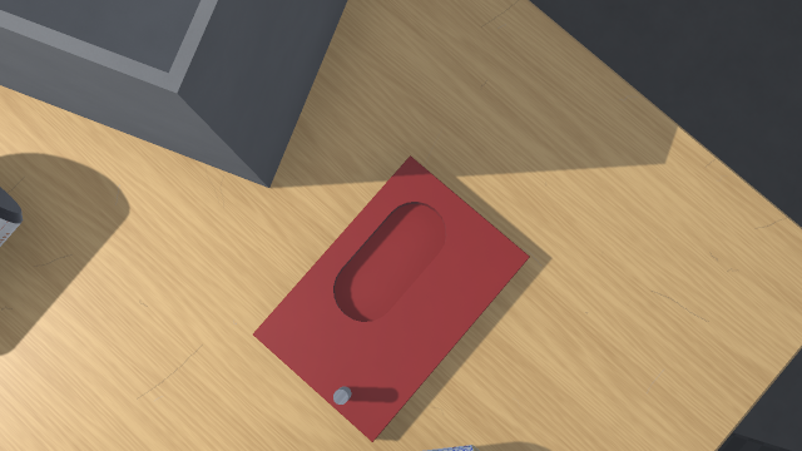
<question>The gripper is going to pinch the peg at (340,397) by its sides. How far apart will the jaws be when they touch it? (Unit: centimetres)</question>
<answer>0.9</answer>
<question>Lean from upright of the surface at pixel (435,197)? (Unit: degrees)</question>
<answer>90</answer>
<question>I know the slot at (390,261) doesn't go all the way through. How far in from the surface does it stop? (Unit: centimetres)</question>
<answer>0.9</answer>
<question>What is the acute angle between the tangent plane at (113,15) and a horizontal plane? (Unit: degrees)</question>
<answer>0</answer>
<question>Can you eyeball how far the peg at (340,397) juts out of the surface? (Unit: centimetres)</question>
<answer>2.5</answer>
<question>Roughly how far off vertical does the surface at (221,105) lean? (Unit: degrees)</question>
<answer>0</answer>
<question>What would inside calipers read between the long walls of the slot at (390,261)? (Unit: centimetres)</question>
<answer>3.9</answer>
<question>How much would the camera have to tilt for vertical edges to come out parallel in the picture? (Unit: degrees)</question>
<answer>82</answer>
